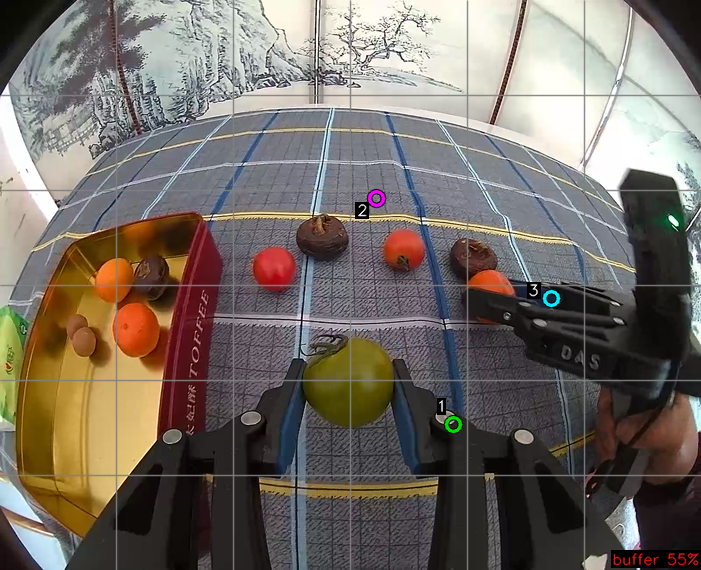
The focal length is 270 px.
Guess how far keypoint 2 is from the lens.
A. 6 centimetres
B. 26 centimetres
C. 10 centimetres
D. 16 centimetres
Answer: B
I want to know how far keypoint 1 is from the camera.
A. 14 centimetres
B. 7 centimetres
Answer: B
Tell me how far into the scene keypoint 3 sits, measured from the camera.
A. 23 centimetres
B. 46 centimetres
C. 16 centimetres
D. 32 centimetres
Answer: C
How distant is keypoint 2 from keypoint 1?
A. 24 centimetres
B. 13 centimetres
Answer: A
